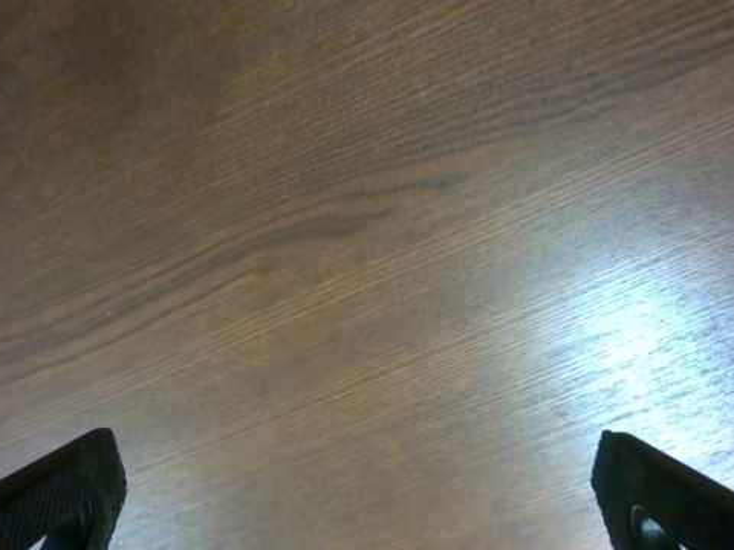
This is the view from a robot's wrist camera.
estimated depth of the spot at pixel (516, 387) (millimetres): 257
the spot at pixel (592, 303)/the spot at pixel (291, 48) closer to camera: spot at pixel (291, 48)
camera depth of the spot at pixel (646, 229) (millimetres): 236
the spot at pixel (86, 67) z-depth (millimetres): 213
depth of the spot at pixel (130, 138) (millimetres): 221
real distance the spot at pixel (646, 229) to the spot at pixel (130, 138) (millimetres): 243
